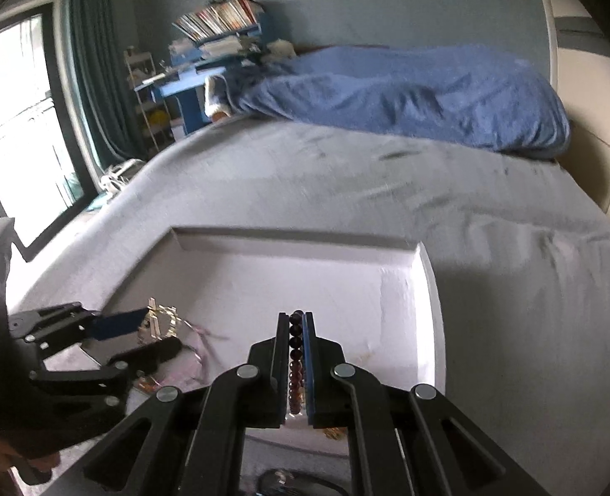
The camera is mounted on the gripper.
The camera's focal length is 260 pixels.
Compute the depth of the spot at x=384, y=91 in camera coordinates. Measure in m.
0.713 m or so.
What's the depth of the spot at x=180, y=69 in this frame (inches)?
It's 45.3 in away.
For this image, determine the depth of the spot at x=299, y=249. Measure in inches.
Roughly 10.5 in from the viewpoint.
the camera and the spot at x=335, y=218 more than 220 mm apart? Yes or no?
yes
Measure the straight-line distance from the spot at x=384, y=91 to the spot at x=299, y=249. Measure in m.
Close to 0.740 m.
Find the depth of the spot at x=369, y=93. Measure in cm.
Approximately 73.2 cm.
